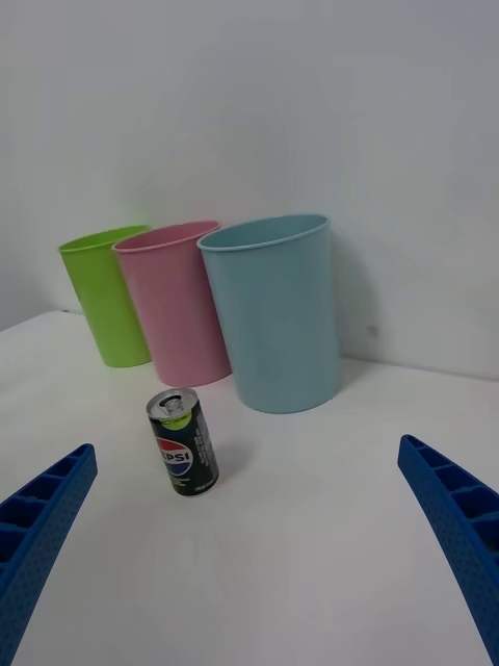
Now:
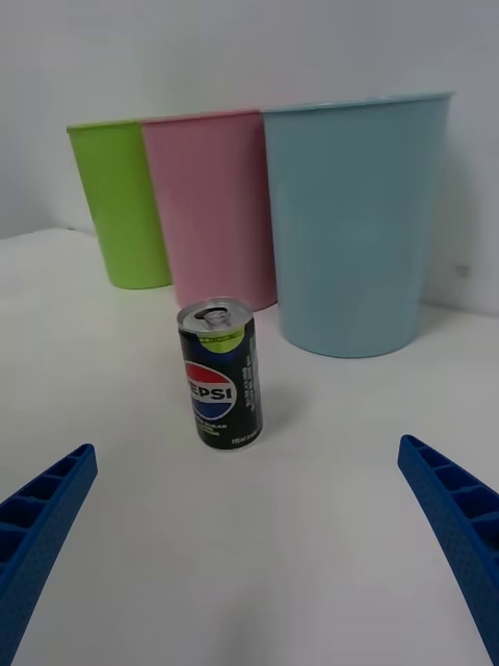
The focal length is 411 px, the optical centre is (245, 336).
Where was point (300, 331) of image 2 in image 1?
[249, 395]
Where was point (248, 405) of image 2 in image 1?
[203, 462]
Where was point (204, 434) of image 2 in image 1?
[175, 486]
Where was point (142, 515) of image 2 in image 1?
[134, 549]
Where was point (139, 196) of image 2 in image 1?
[119, 295]
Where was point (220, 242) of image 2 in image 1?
[183, 331]
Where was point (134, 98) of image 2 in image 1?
[109, 211]
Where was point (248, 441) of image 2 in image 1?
[208, 487]
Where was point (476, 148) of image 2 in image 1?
[362, 246]
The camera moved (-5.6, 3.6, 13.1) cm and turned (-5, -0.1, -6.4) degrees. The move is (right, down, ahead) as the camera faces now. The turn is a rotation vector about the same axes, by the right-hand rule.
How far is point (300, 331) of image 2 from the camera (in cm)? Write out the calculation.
Same point in image 1: (249, 395)
Lens distortion: small
Without the rotation = (249, 395) rotated by (5, 0.1, 6.4) degrees = (245, 359)
Parallax in x = 245 - 300 = -55 px
Pixels from centre = 245 - 245 = 0 px
Depth = (focal length * move right - pixels from centre * move ahead) / parallax = (411 * (-5.6) - 0 * 13.1) / (-55) = (-2301.6 - 0) / (-55) = -2301.6 / (-55) = 41.8 cm
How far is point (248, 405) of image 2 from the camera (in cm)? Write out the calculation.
Same point in image 1: (203, 462)
Lens distortion: small
Without the rotation = (203, 462) rotated by (5, 0.1, 6.4) degrees = (193, 418)
Parallax in x = 193 - 248 = -55 px
Pixels from centre = 193 - 245 = -52 px
Depth = (focal length * move right - pixels from centre * move ahead) / parallax = (411 * (-5.6) - (-52) * 13.1) / (-55) = (-2301.6 - (-681.2)) / (-55) = -1620.4 / (-55) = 29.5 cm
